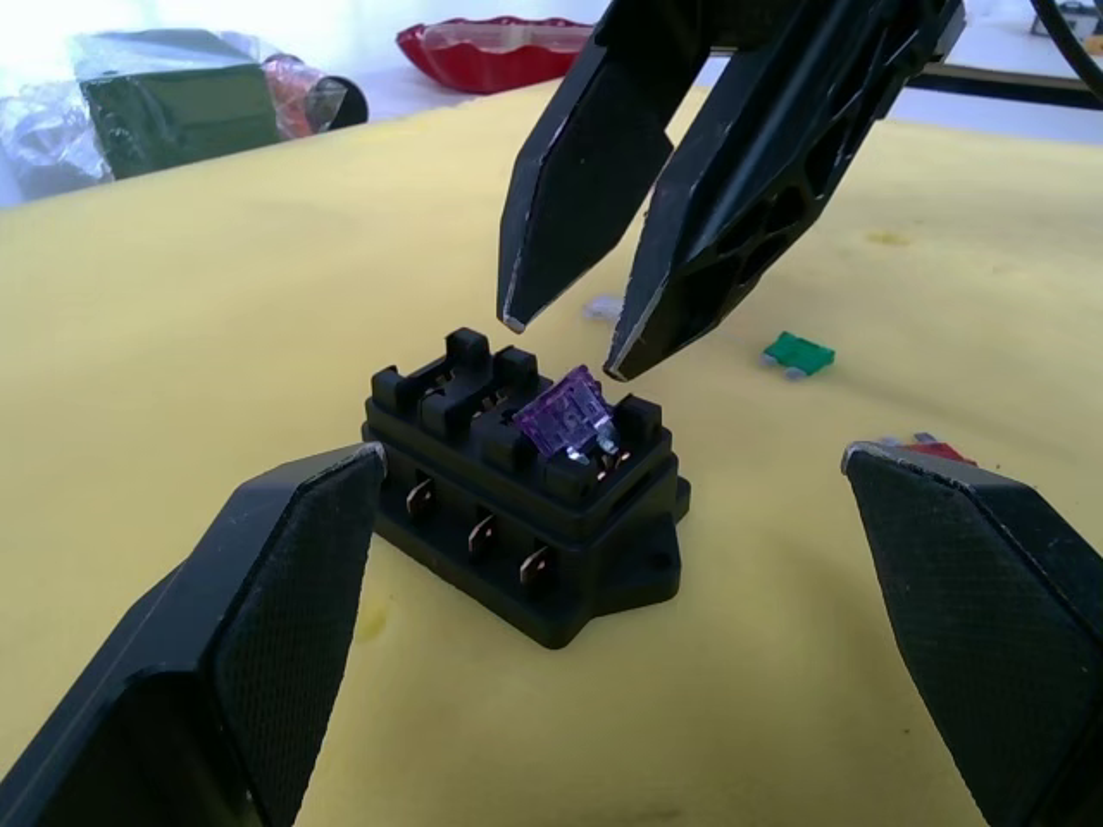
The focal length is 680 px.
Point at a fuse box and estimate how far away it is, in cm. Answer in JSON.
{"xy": [526, 500], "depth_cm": 12.9}
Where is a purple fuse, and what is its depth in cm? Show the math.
Position in the image: (566, 417)
Endpoints: (539, 454), (606, 402)
Span in pixels = √((606 - 539)² + (454 - 402)²) = 85 px
Actual span ≈ 1.7 cm
Depth = focal length · actual span / span in pixels = 680 · 1.7 / 85 = 13.6 cm
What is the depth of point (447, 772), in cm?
10.7
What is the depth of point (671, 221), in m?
0.10
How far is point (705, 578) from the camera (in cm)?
14.3
